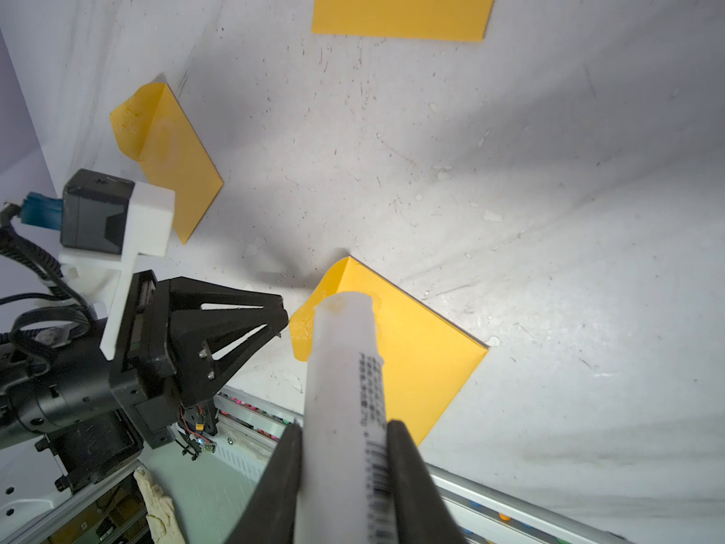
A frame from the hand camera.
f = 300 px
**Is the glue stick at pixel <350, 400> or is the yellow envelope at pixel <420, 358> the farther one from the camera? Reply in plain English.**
That's the yellow envelope.

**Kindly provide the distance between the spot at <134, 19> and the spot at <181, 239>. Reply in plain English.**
The distance is about 20.6 cm.

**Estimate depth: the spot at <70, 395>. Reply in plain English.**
The depth is 16.7 cm.

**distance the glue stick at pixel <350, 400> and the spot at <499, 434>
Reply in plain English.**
17.5 cm

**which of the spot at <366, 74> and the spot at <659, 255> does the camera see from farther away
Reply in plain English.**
The spot at <366, 74> is the farther one.

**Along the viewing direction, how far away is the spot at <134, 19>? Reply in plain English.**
I'd estimate 28.1 cm.

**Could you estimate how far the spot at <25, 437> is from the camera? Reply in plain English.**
It's roughly 16.6 cm from the lens.

